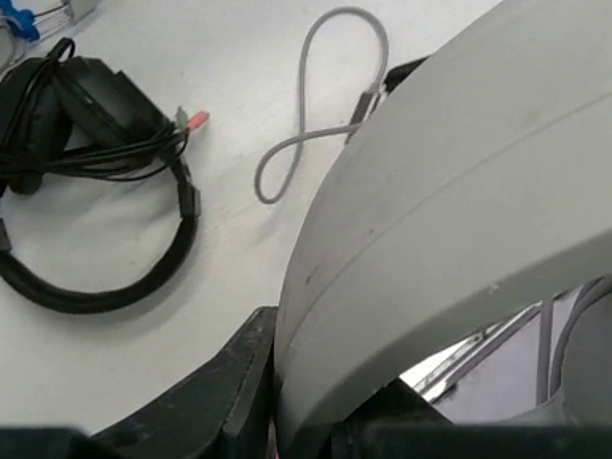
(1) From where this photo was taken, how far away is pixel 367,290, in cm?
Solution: Close to 7.7 cm.
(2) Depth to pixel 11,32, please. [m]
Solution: Its depth is about 0.472 m.
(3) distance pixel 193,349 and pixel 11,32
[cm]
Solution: Close to 27.0 cm.
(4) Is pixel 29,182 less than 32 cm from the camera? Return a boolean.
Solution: False
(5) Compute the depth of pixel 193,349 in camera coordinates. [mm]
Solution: Somewhere near 476 mm.
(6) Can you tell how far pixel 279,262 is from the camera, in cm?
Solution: Somewhere near 49.3 cm.
